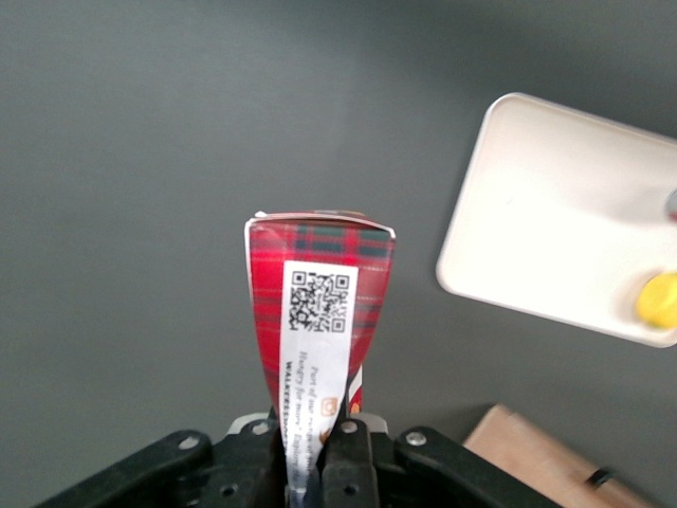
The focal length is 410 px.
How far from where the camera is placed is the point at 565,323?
58.3 centimetres

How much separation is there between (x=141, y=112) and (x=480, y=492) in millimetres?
554

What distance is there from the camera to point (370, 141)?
0.53 metres

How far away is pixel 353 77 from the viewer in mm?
509

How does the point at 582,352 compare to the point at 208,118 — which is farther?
the point at 582,352

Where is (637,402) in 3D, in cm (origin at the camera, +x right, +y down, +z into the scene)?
(44.5, 21.5, 61.3)

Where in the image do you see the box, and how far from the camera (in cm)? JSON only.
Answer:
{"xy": [316, 307], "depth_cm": 10.2}

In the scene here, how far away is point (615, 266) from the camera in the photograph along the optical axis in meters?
0.57

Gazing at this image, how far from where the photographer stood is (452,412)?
0.60 m

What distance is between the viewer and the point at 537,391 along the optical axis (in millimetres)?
603

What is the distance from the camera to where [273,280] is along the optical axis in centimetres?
10.3

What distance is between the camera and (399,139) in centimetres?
52.5

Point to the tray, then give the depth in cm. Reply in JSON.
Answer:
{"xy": [550, 221], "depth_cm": 55.2}

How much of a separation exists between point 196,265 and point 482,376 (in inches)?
17.06

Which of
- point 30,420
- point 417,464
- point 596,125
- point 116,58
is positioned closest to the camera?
point 417,464

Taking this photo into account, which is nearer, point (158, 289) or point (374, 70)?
point (374, 70)

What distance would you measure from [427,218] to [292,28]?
29.0cm

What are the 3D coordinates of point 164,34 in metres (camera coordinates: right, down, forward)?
(-0.213, -0.271, 0.490)

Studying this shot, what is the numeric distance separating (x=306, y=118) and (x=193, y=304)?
0.947 ft
